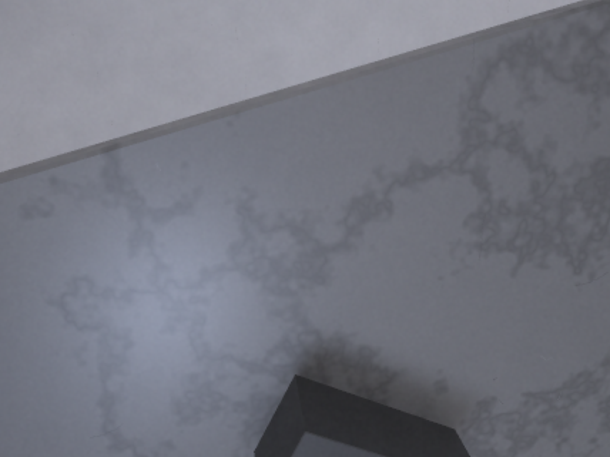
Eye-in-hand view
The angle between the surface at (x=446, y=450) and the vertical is 0°.
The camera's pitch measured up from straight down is 19°.
